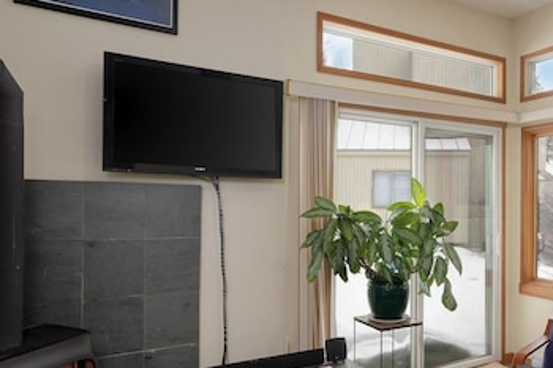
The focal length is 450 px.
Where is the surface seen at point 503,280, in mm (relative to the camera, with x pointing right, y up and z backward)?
(2088, -883, -3822)

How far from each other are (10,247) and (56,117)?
87 centimetres

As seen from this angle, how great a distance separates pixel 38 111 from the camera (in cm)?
265

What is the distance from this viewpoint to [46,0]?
8.86 ft

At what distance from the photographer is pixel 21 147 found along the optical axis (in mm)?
2141

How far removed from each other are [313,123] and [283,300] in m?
1.23

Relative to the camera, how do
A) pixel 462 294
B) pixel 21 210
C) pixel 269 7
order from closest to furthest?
pixel 21 210 < pixel 269 7 < pixel 462 294

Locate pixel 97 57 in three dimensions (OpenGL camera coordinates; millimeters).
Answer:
(-936, 665, -2784)

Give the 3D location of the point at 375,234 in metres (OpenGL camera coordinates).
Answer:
(0.65, -0.33, -2.86)

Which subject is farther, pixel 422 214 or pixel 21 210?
pixel 422 214

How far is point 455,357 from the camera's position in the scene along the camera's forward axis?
3.72 m

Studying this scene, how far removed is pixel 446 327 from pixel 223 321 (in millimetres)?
2030

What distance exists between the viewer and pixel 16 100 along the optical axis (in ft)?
7.01

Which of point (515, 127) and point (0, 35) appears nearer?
point (0, 35)

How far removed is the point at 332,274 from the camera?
3.08 metres

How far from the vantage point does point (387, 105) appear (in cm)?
342

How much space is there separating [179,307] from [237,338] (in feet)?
1.45

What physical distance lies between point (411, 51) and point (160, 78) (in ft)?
6.55

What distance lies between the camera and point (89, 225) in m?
2.66

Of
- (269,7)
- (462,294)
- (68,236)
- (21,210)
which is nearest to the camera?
(21,210)

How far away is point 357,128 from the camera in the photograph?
3491mm

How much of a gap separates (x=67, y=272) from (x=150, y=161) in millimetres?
727

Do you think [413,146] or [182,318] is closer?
[182,318]
